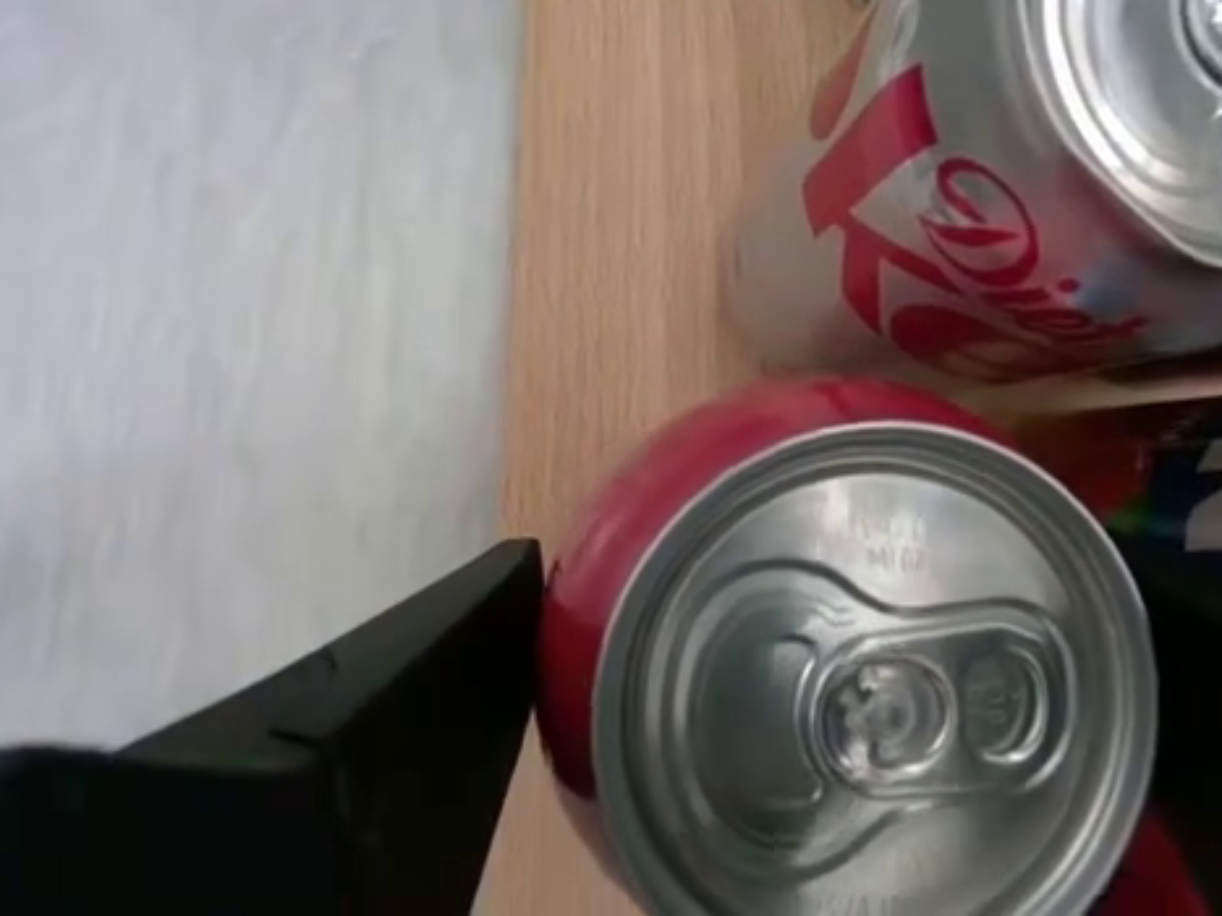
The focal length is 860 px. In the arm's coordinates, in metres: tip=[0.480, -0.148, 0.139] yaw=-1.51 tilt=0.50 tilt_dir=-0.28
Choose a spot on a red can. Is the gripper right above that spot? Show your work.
Red can: at (851, 681)
Where the gripper would land: (815, 591)
Gap right in the picture ~ -0.003 m
Gap up in the picture ~ -0.007 m
Picture right, in the arm's axes = (cos(yaw), sin(yaw)) = (cos(-1.51), sin(-1.51)) = (0.061, -0.998)
Picture up, in the arm's axes = (-sin(yaw), cos(yaw)) = (0.998, 0.061)
Move = gap right * picture right + gap up * picture up = -0.003 * (0.061, -0.998) + (-0.007) * (0.998, 0.061) = (-0.007, 0.003) m
Target = tip + move = (0.480, -0.148) + (-0.007, 0.003) = (0.473, -0.145) m
Distance to move = sqrt((-0.007)**2 + 0.003**2) = 0.008 m
Lined up (within 0.02 m)? 0.008 < 0.02, so yes
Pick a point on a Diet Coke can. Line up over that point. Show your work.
Diet Coke can: at (1126, 155)
Where the gripper would land: (815, 591)
Gap right in the picture ~ 0.028 m
Gap up in the picture ~ 0.049 m
Picture right, in the arm's axes = (cos(yaw), sin(yaw)) = (cos(-1.51), sin(-1.51)) = (0.061, -0.998)
Picture up, in the arm's axes = (-sin(yaw), cos(yaw)) = (0.998, 0.061)
Move = gap right * picture right + gap up * picture up = 0.028 * (0.061, -0.998) + 0.049 * (0.998, 0.061) = (0.051, -0.025) m
Target = tip + move = (0.480, -0.148) + (0.051, -0.025) = (0.531, -0.173) m
Distance to move = sqrt(0.051**2 + (-0.025)**2) = 0.057 m
Lined up to begin with (within 0.02 m)? 0.057 >= 0.02, so no
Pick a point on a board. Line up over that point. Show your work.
Board: at (616, 263)
Where the gripper would land: (815, 591)
Gap right in the picture ~ -0.023 m
Gap up in the picture ~ 0.072 m
Picture right, in the arm's axes = (cos(yaw), sin(yaw)) = (cos(-1.51), sin(-1.51)) = (0.061, -0.998)
Picture up, in the arm's axes = (-sin(yaw), cos(yaw)) = (0.998, 0.061)
Move = gap right * picture right + gap up * picture up = -0.023 * (0.061, -0.998) + 0.072 * (0.998, 0.061) = (0.070, 0.027) m
Target = tip + move = (0.480, -0.148) + (0.070, 0.027) = (0.550, -0.121) m
Distance to move = sqrt(0.070**2 + 0.027**2) = 0.075 m
Lined up to begin with (within 0.02 m)? 0.075 >= 0.02, so no
